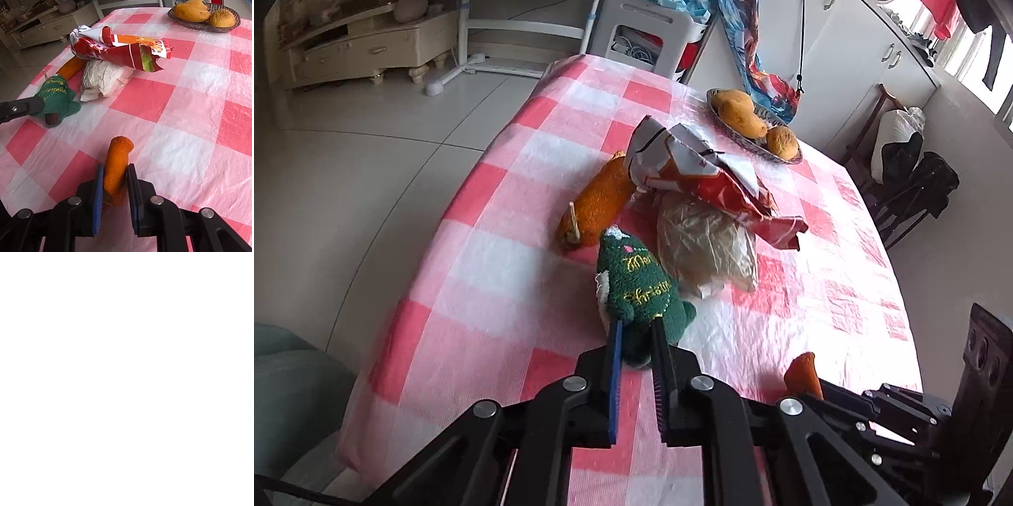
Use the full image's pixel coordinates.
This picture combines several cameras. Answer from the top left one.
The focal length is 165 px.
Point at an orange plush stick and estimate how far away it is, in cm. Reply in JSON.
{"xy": [117, 161], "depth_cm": 11.0}
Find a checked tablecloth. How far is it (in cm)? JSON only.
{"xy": [236, 121], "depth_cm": 12.1}
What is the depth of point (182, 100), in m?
0.152
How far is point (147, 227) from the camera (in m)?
0.061
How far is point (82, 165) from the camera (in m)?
0.145
